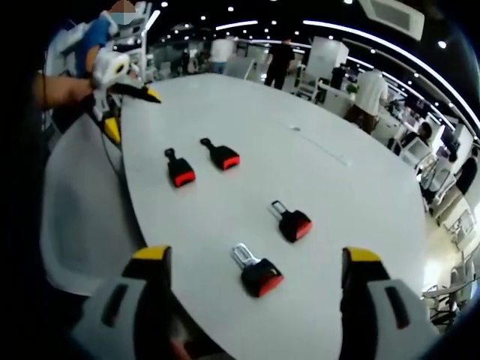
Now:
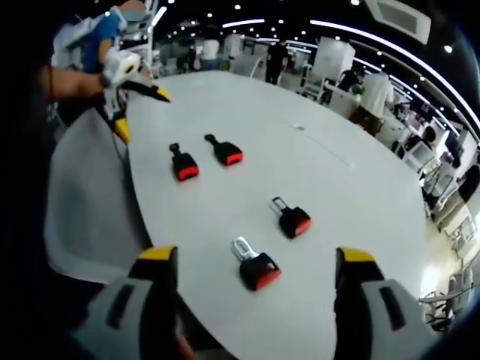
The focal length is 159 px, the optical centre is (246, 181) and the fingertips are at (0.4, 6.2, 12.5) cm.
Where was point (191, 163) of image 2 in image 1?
[187, 168]
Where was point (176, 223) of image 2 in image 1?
[174, 229]
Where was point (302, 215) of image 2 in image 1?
[302, 218]
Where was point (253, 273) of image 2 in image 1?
[255, 280]
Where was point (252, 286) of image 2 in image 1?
[255, 293]
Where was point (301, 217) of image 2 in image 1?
[301, 220]
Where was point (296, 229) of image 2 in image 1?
[297, 233]
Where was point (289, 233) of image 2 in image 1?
[289, 237]
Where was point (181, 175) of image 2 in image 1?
[178, 181]
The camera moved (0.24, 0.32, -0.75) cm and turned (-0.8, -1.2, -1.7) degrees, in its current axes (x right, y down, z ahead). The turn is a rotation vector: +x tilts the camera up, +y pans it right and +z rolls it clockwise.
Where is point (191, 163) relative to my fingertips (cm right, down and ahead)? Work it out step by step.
In image 1: (187, 168)
Lens distortion: small
Corrected for the turn = (187, 168) rotated by (0.8, 1.2, 1.7) degrees = (191, 164)
Shift in y = 164 - 163 = 1 px, too small to triangulate
Depth ≈ 33.0 cm
Right of the camera ≈ -12.0 cm
Down from the camera ≈ -4.1 cm
Offset = (right, down, depth) - fingertips = (-12.0, -4.1, 33.0) - (0.4, 6.2, 12.5) = (-12.4, -10.3, 20.5) cm
Between the fingers? no
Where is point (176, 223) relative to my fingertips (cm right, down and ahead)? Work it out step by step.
In image 1: (174, 229)
Lens distortion: too large to triangulate
Depth ≈ 26.1 cm
Right of the camera ≈ -12.7 cm
Down from the camera ≈ 7.5 cm
Offset = (right, down, depth) - fingertips = (-12.7, 7.5, 26.1) - (0.4, 6.2, 12.5) = (-13.1, 1.3, 13.6) cm
Between the fingers? no
